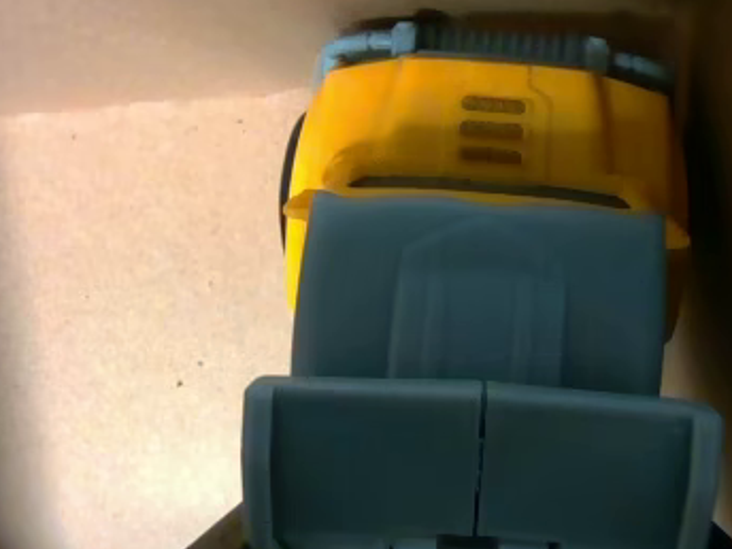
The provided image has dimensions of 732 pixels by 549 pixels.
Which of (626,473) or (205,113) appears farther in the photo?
(205,113)

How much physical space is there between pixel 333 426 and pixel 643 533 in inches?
1.37

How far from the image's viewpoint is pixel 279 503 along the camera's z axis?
0.076 meters

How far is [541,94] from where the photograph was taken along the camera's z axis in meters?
0.105

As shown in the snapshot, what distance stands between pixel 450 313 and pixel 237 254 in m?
0.096

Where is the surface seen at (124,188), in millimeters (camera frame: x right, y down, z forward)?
(-57, -21, 176)

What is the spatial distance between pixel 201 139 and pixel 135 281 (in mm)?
39

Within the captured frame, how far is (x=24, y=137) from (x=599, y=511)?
16.1 centimetres

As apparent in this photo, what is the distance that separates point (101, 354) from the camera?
0.597 feet

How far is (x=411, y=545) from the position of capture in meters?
0.075

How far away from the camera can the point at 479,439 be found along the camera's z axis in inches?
2.84

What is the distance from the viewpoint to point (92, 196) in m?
0.177

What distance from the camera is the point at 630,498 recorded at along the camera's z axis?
69 millimetres

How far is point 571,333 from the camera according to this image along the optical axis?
8.2cm

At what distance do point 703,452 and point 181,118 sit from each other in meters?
0.140

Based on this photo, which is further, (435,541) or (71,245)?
(71,245)

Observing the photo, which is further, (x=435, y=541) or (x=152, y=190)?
(x=152, y=190)

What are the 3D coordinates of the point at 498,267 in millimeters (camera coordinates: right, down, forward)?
(17, -1, 84)

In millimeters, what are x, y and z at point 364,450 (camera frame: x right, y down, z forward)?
(0, 19, 74)

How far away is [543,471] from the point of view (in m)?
0.071

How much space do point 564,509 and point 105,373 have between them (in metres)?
0.140
